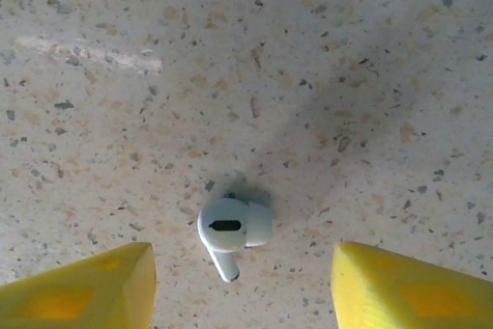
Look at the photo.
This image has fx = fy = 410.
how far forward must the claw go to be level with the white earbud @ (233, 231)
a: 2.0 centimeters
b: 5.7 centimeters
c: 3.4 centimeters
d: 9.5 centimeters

a

